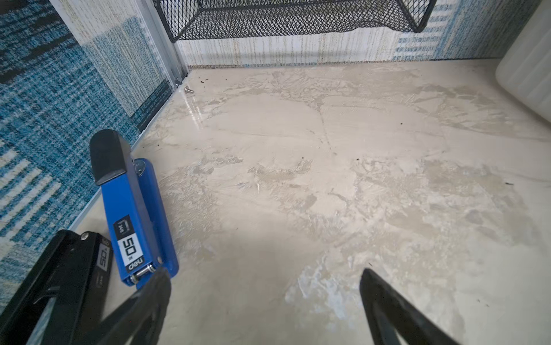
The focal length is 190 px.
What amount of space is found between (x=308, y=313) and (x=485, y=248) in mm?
148

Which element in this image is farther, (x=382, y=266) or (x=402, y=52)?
(x=402, y=52)

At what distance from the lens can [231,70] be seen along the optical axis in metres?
0.382

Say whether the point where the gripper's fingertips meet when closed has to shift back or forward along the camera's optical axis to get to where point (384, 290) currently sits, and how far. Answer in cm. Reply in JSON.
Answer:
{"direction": "back", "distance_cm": 1.7}

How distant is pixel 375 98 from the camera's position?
0.281m

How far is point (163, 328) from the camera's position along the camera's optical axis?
0.142 metres

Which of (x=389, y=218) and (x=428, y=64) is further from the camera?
(x=428, y=64)

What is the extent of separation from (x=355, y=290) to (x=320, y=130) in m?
0.169

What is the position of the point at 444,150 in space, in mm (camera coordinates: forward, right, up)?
(213, 199, 17)

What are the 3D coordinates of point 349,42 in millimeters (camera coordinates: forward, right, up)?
(350, 154, 211)

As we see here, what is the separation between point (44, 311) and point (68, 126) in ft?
0.690

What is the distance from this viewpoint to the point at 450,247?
0.155m

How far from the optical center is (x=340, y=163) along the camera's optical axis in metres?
0.216

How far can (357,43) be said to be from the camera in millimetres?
349

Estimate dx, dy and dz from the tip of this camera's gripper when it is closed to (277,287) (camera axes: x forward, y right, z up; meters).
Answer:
(0.056, 0.011, -0.037)

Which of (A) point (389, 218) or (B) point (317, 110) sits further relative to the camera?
(B) point (317, 110)

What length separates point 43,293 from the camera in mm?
139

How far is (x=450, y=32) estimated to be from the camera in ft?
1.051

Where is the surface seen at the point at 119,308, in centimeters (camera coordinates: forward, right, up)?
(6.8, -5.1, -4.7)

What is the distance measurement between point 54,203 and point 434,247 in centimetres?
41.0

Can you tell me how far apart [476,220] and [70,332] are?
0.318 meters

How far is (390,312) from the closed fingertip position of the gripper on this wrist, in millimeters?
53

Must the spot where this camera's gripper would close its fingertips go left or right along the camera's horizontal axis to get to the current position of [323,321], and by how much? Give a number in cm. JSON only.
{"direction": "right", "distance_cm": 4.2}

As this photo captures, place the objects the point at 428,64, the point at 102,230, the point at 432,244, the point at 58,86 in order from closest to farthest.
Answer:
the point at 432,244
the point at 102,230
the point at 58,86
the point at 428,64

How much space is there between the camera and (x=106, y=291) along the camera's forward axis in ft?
0.524

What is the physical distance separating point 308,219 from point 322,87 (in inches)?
8.62

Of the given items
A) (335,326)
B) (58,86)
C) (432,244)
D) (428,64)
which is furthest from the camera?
(428,64)
